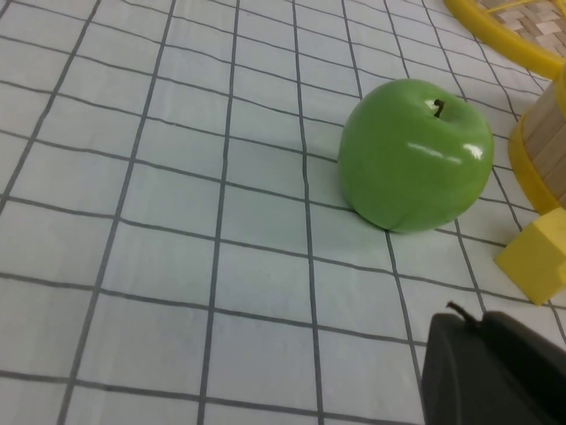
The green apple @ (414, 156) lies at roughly 0.254 meters from the camera.
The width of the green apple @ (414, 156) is 0.076 meters.
